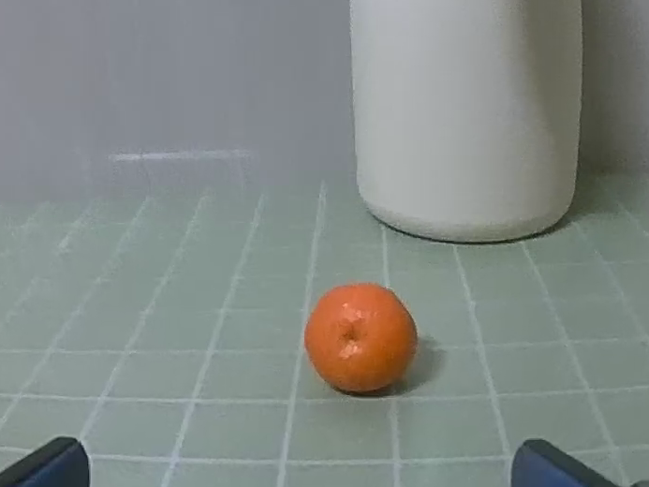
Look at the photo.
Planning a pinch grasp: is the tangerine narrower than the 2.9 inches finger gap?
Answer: yes
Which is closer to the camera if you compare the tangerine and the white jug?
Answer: tangerine
